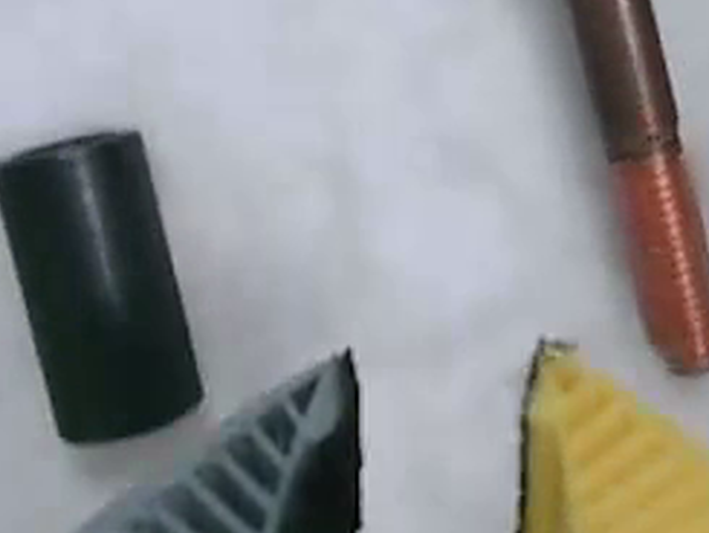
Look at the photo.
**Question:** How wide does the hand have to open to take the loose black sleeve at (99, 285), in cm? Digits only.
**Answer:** 1.8

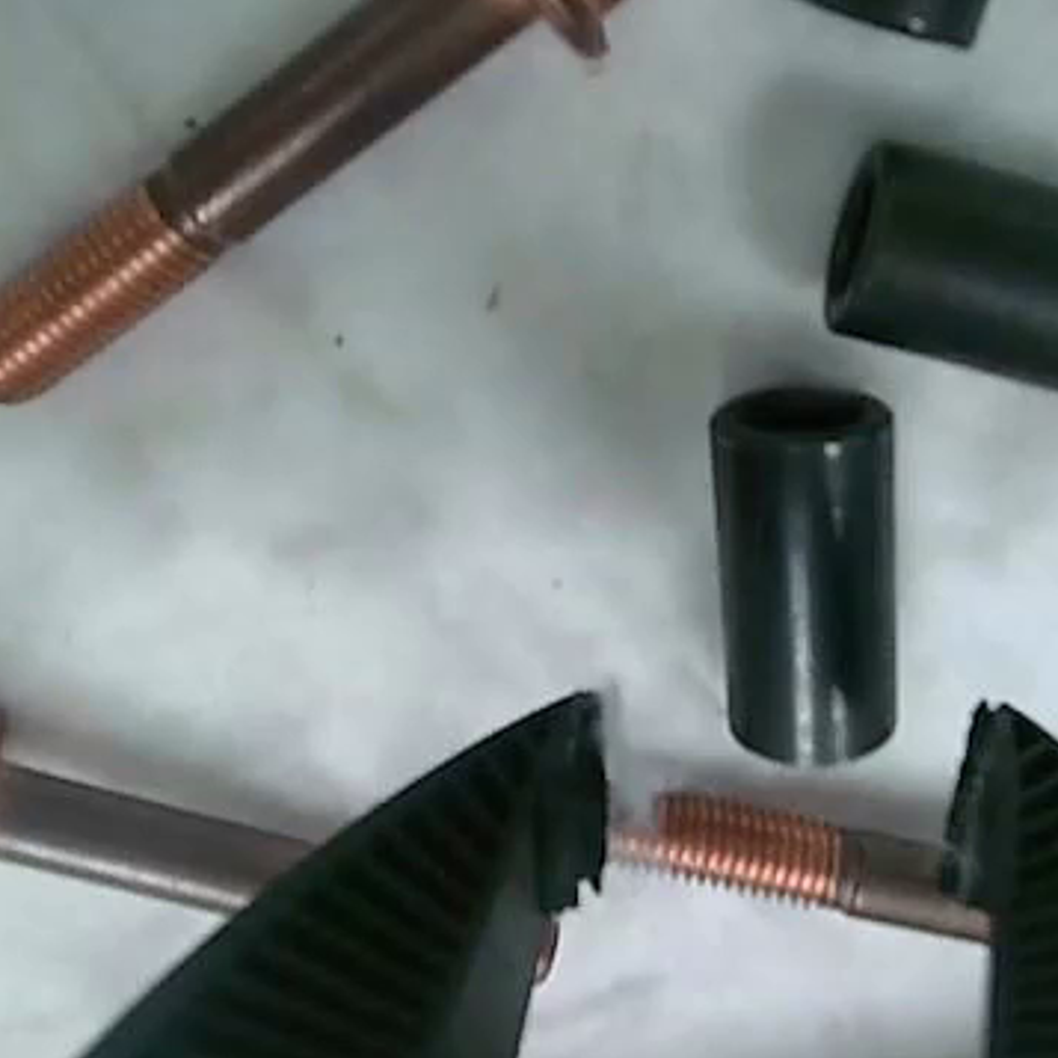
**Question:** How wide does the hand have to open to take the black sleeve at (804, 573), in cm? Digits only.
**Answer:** 1.7

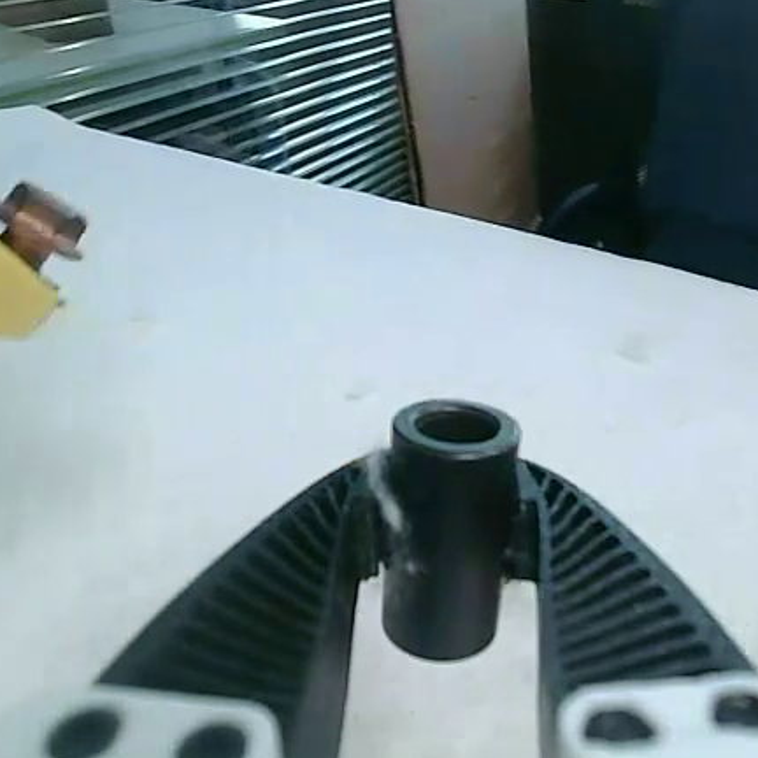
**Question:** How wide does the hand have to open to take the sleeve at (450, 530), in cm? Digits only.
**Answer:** 2.0

